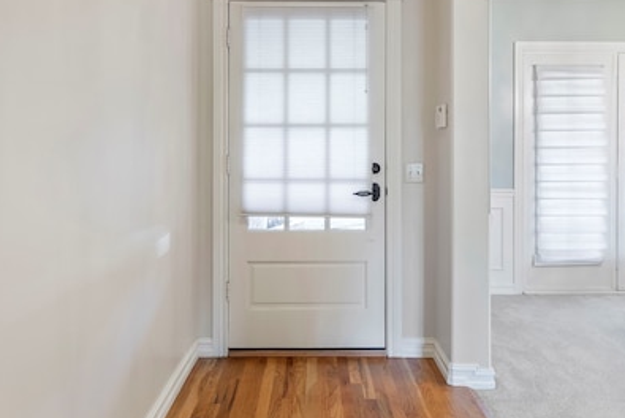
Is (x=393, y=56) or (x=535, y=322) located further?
(x=535, y=322)

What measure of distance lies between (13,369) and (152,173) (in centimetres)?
107

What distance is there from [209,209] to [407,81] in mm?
1436

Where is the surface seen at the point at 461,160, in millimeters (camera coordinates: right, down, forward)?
(785, -258, 2380)

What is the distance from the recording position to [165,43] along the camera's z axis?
209cm

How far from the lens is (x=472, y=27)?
2.32 m

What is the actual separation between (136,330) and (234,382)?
0.84m

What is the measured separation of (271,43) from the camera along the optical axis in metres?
2.68

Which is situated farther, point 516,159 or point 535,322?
point 516,159

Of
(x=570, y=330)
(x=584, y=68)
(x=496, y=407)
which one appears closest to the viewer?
(x=496, y=407)

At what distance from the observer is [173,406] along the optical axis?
218 centimetres

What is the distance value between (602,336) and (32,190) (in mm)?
3532

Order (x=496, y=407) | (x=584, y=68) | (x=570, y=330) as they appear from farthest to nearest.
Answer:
(x=584, y=68)
(x=570, y=330)
(x=496, y=407)

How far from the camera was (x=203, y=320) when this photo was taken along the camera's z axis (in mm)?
2786

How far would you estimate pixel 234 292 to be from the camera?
2.78m

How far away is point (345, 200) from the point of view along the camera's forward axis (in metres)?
2.74

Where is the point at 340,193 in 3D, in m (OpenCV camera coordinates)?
(0.17, -0.09, 2.73)

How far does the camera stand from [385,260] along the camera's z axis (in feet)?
9.10

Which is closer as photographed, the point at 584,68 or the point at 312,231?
the point at 312,231

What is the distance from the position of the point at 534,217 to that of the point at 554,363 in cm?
182

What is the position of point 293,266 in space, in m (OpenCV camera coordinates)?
(-0.12, 0.35, 2.79)

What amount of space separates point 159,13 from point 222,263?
1445 mm

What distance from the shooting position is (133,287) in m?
1.74
